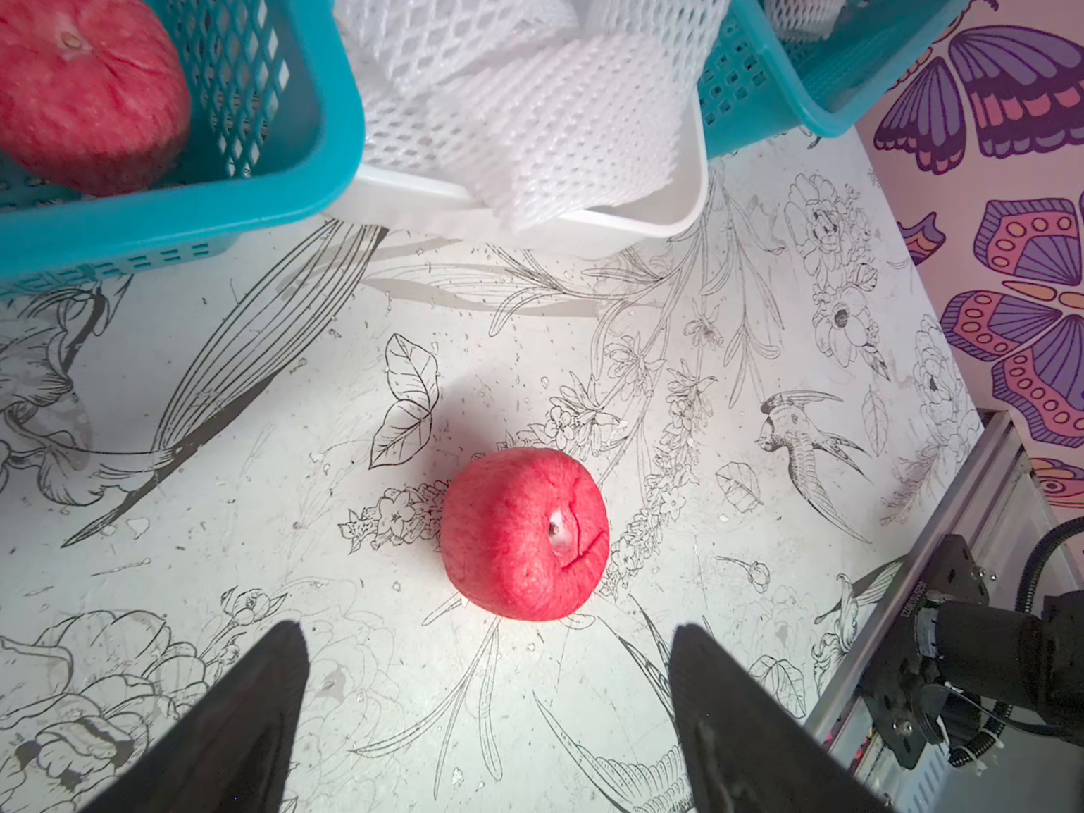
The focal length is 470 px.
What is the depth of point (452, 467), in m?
0.252
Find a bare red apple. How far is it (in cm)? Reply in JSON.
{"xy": [523, 532], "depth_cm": 18.4}
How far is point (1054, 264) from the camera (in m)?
0.471
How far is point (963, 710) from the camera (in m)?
0.410
